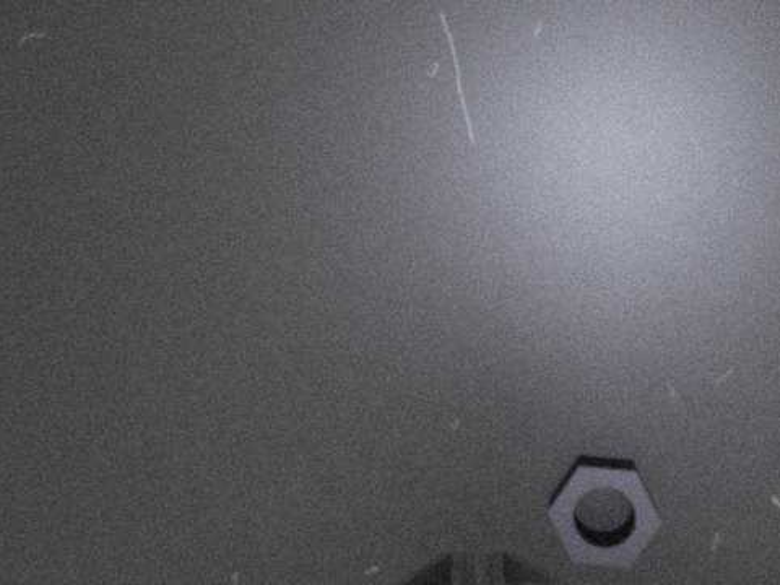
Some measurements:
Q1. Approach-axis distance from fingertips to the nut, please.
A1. 3.6 centimeters

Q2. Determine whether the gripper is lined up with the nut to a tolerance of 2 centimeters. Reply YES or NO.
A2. NO

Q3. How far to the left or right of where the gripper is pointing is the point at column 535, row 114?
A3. right by 1.3 centimeters

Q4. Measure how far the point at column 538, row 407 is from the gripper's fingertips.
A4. 5.2 centimeters

